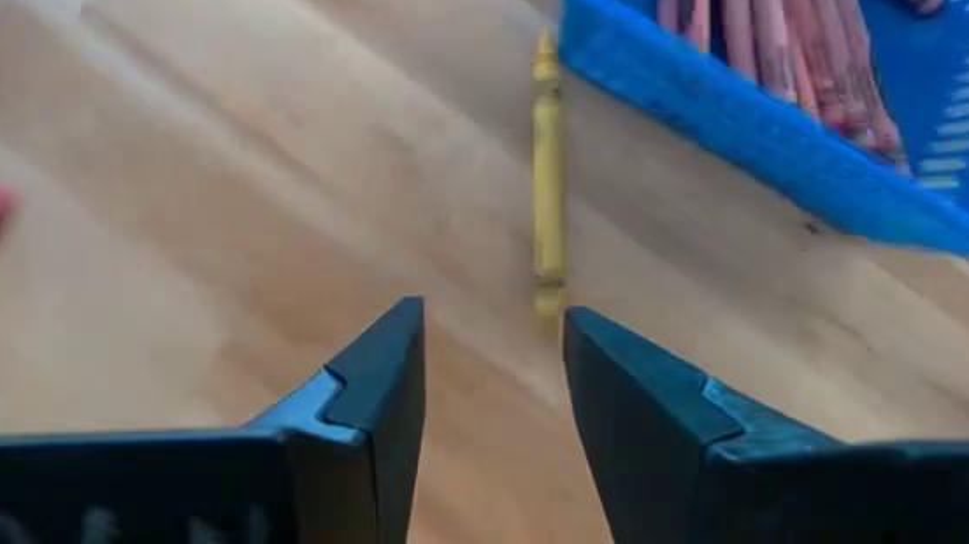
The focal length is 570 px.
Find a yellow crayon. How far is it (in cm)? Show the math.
Position in the image: (545, 67)
Opposite edges: (549, 30), (549, 316)
Size in the image = 316 - 30 = 286 px
Real size ≈ 9.3 cm
Depth = focal length · real size / size in the image = 570 · 9.3 / 286 = 18.5 cm
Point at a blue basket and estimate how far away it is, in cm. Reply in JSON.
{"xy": [940, 211], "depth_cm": 14.3}
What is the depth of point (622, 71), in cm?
16.5
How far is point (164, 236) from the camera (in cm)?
17.0
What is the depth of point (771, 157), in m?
0.167
